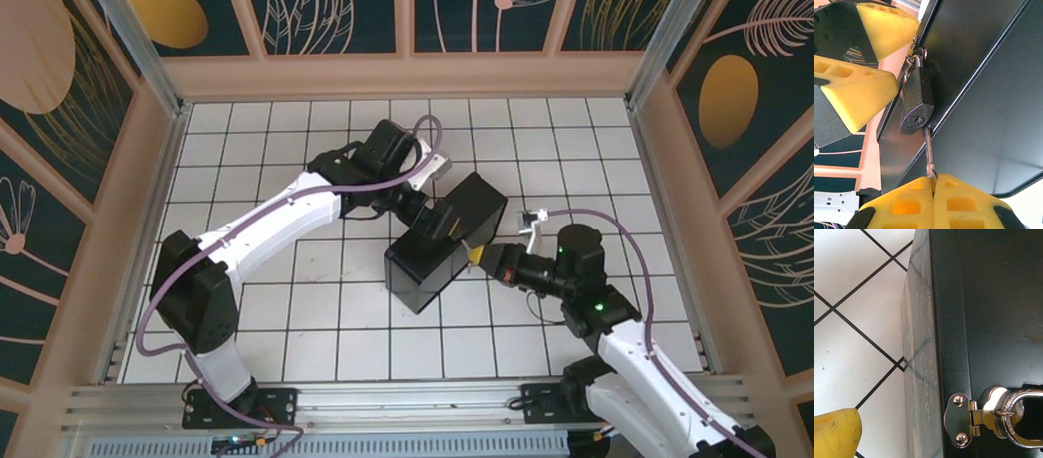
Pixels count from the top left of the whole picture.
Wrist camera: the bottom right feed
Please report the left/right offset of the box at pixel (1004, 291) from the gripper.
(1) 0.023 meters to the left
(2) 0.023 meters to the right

(2) 0.023 meters to the right

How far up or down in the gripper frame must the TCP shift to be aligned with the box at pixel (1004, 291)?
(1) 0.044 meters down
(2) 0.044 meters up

(2) 0.044 meters up

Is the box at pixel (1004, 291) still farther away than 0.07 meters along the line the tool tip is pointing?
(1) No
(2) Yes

(1) No

